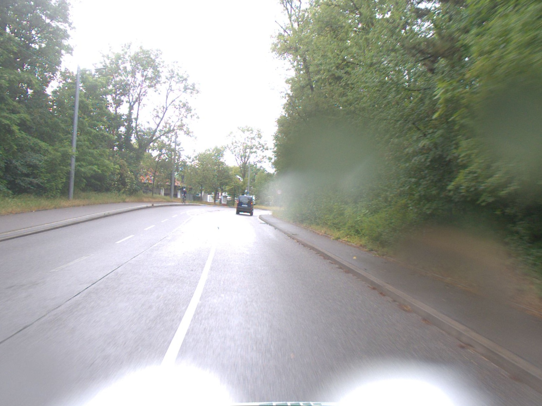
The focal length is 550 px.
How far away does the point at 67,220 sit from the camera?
23.0m

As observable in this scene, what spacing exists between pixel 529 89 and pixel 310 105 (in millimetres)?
29386

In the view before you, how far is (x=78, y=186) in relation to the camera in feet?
123

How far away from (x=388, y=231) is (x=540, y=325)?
29.1ft

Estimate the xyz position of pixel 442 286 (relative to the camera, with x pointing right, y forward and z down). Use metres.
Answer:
(2.88, 9.16, 1.34)

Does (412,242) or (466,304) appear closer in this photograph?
(466,304)

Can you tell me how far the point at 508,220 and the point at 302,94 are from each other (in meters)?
33.6

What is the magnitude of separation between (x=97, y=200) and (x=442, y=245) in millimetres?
31589

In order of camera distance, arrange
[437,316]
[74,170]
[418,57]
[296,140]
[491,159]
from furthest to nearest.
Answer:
1. [296,140]
2. [74,170]
3. [491,159]
4. [418,57]
5. [437,316]

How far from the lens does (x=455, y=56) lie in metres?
8.54

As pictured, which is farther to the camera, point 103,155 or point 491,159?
point 103,155

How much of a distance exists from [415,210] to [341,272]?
4.71m

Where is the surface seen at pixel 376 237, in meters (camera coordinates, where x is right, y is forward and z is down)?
(3.10, 16.00, 0.95)

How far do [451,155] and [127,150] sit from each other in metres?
47.7

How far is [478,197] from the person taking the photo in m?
10.8

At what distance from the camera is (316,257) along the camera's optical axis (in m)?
14.6

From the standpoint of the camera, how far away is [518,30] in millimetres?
5409

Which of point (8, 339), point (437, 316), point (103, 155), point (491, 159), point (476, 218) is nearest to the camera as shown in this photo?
point (8, 339)

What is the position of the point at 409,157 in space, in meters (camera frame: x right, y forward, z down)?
(3.39, 13.39, -1.07)

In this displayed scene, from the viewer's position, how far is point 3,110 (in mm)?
29975

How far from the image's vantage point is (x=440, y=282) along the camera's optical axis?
382 inches

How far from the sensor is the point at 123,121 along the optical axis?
58.0m

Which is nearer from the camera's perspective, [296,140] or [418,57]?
[418,57]
